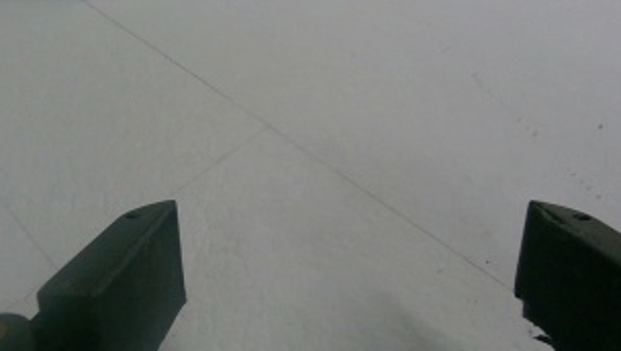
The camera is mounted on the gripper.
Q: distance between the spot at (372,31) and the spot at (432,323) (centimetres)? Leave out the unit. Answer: 15.2
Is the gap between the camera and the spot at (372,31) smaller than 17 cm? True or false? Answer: False
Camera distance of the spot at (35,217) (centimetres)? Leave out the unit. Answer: 15.4
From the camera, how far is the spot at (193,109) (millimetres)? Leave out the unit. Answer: 190
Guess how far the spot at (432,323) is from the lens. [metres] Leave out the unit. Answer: 0.131
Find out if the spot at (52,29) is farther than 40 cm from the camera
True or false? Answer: False
